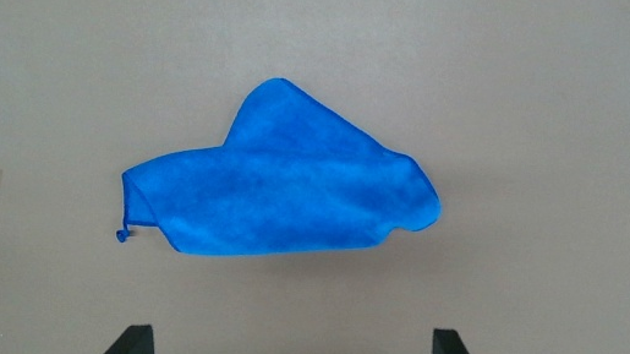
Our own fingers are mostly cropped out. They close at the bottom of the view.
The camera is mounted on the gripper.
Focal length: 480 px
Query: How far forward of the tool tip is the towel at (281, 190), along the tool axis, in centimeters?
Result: 37.3 cm.
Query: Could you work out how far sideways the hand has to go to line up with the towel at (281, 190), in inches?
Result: 1.5 in left to line up with the towel at (281, 190).
